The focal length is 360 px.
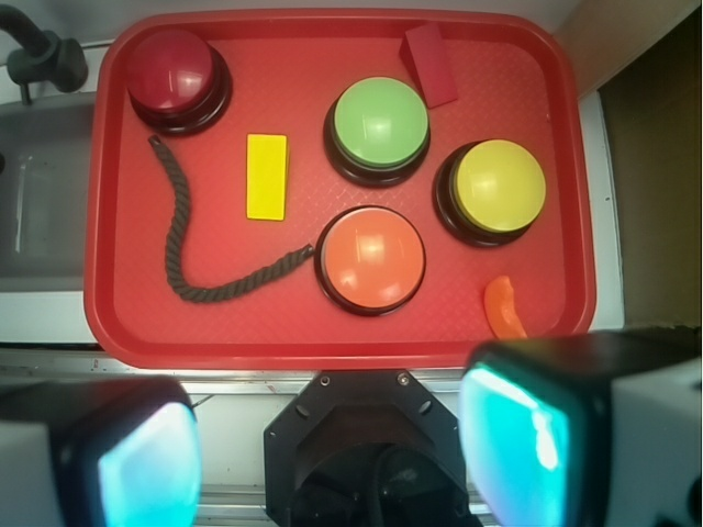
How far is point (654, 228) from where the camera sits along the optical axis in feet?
0.904

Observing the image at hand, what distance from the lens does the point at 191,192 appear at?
0.296 meters

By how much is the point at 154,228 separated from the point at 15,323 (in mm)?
149

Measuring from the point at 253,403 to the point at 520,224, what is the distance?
24.7 cm

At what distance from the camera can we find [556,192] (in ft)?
0.991

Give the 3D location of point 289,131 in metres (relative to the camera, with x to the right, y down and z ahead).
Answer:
(-0.037, -0.115, 0.301)

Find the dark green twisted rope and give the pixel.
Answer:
(174, 236)

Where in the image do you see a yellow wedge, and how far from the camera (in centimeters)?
(267, 175), 28.3 centimeters

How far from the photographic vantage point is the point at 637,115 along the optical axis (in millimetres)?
279

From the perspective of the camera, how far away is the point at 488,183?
0.266m

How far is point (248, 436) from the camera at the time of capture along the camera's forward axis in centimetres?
28.3

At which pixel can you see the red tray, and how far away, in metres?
[328,335], 0.289 metres

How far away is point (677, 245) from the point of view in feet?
0.843

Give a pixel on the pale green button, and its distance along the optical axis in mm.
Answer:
(378, 123), 270 mm

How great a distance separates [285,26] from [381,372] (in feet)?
0.976

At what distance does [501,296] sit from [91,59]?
1.368 feet

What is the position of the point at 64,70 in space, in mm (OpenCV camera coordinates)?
(-235, -173, 290)

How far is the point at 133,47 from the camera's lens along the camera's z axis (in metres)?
0.302
